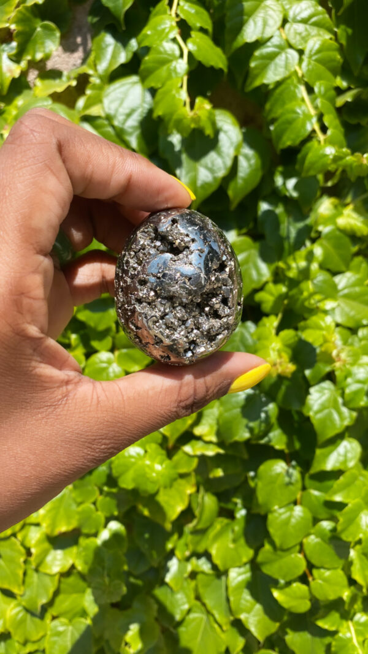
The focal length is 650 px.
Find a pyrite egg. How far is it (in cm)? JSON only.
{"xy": [178, 287], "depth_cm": 20.5}
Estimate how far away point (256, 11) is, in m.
0.262
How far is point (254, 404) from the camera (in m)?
0.301
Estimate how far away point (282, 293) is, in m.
0.298
